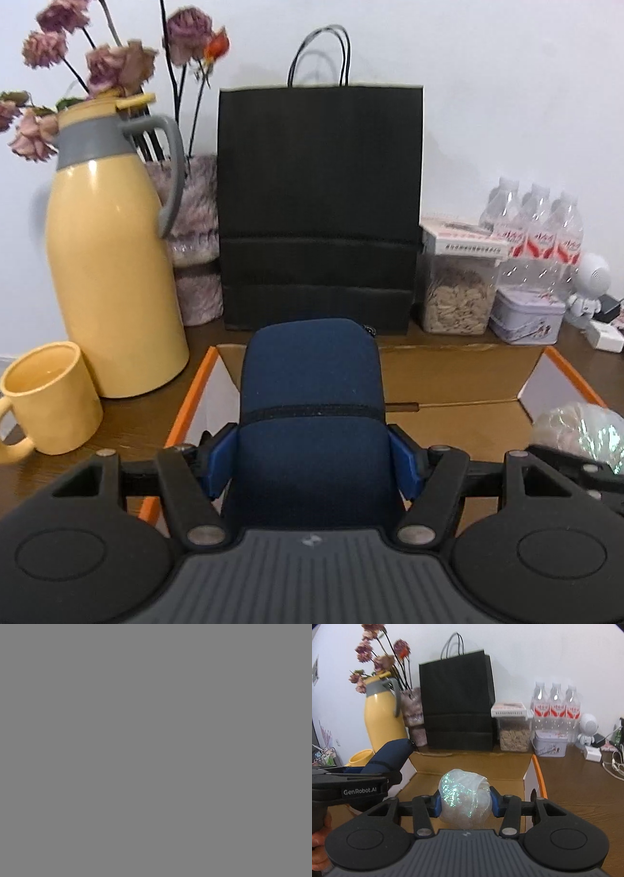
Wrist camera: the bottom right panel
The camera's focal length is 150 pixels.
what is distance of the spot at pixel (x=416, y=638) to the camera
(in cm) Looks like 47.1cm.
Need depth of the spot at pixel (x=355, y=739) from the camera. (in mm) 951mm.
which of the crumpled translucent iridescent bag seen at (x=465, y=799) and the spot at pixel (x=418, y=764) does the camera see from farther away It would be the spot at pixel (x=418, y=764).
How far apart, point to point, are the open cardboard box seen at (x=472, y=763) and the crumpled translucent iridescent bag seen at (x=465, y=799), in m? Around 0.231m, point to point.
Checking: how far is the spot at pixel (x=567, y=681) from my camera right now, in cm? It's roughly 38.9cm from the lens.
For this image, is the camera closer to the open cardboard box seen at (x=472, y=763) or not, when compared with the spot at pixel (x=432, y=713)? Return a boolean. True
